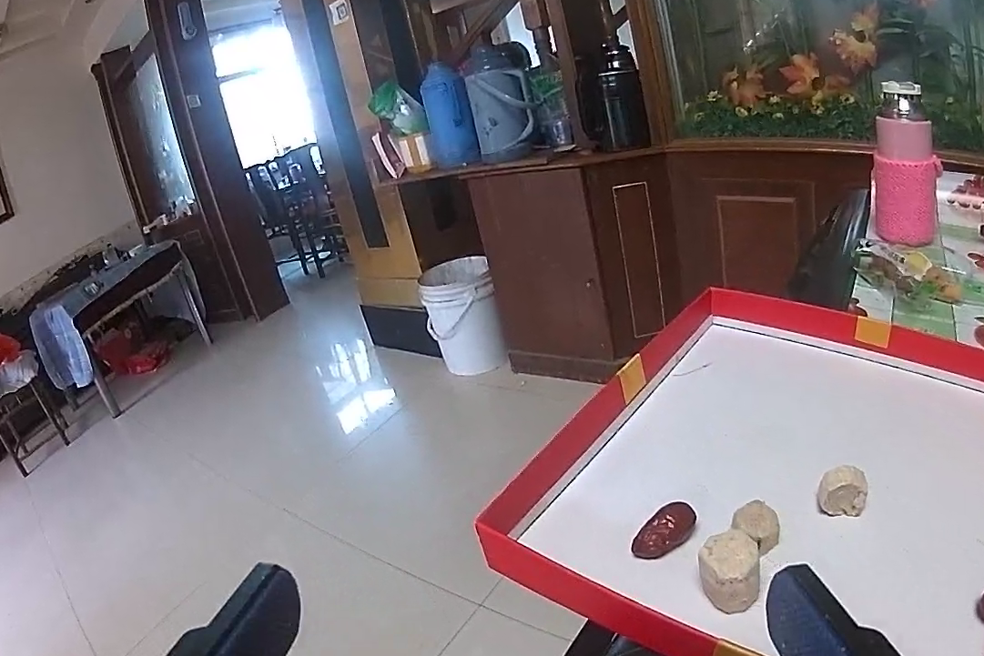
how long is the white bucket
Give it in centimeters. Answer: Approximately 42.8 centimetres
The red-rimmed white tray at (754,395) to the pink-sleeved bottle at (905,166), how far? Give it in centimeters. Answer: Approximately 39.2 centimetres
